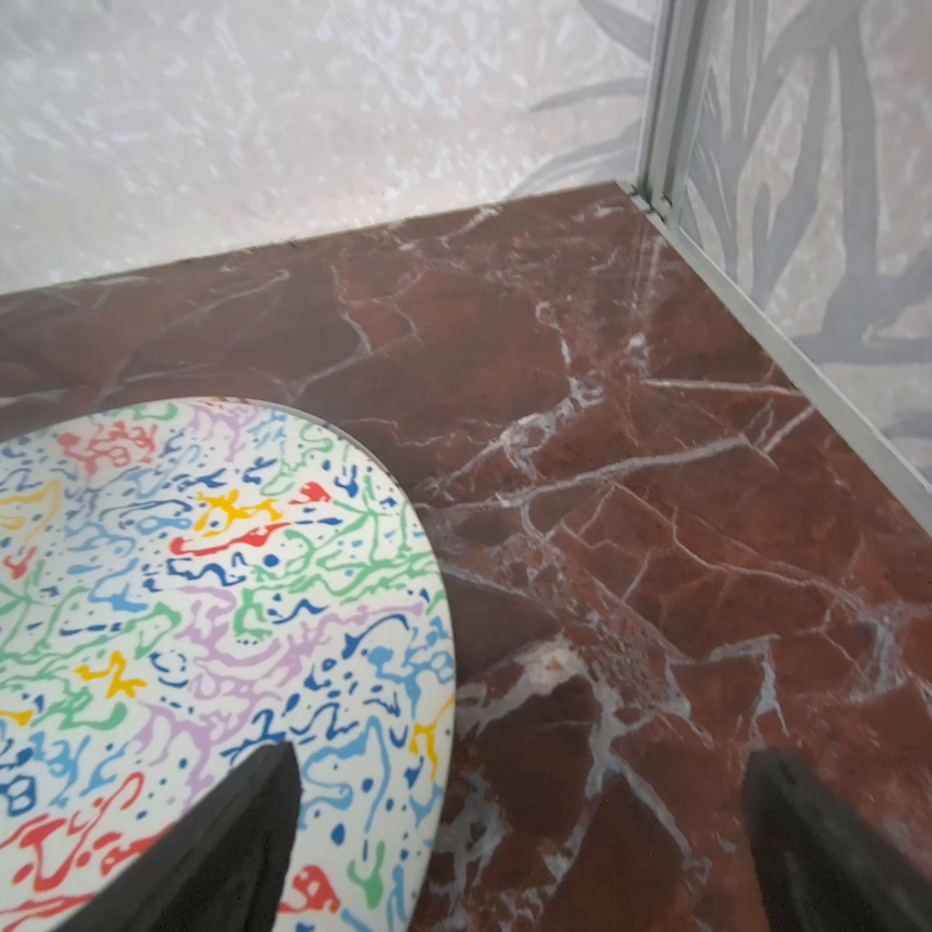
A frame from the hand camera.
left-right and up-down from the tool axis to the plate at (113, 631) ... left 14 cm and down 4 cm
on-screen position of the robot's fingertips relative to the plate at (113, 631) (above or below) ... below
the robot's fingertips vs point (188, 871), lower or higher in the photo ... higher
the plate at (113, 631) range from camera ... 18 cm
